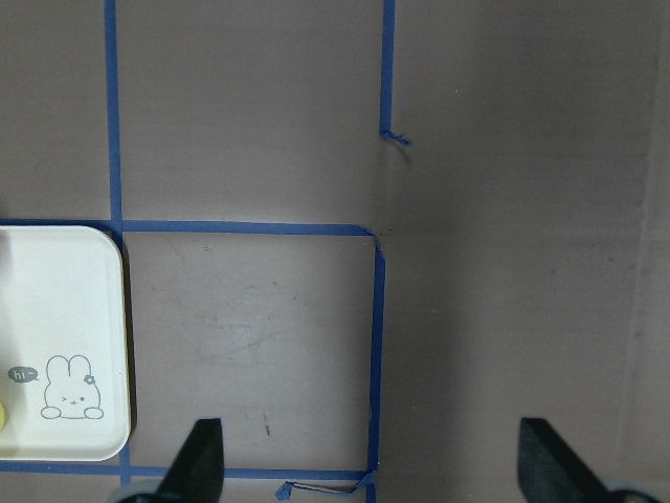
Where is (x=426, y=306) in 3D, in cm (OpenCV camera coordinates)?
(8.3, 4.9, 45.2)

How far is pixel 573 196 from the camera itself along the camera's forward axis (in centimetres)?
43.9

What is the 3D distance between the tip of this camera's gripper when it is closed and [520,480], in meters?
0.046

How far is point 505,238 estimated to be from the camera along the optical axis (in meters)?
0.443

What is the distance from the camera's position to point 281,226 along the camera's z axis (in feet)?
1.446

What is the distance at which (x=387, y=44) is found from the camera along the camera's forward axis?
42.1 centimetres

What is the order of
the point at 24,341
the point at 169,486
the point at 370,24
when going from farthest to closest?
the point at 24,341 > the point at 370,24 > the point at 169,486

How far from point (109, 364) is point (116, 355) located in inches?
0.44

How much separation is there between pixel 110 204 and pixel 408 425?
34.6 cm

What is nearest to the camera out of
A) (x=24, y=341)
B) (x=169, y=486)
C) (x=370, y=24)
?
(x=169, y=486)

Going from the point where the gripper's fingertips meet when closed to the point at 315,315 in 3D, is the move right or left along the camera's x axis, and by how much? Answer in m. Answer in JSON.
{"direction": "left", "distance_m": 0.033}

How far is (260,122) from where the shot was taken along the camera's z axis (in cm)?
42.9

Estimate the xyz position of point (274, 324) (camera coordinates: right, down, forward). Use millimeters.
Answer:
(-59, 66, 453)

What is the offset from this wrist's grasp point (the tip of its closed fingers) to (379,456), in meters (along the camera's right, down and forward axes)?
(0.028, 0.139, 0.311)

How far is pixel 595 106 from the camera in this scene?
0.428 meters

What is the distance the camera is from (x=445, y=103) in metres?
0.427

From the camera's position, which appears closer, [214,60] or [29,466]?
[214,60]

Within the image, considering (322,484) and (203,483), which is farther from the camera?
(322,484)

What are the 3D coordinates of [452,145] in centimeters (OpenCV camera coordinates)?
(10.2, -9.6, 43.2)

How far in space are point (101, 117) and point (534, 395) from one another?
1.551 feet

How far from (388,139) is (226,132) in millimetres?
144

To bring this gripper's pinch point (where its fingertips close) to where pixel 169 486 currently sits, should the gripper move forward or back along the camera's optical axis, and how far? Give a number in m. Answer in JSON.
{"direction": "back", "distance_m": 0.050}

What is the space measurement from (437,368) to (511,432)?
0.098 metres

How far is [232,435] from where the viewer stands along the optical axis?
468mm

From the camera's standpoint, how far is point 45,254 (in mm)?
442

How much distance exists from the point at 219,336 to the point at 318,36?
28.4cm

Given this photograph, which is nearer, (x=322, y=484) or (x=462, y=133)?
(x=462, y=133)
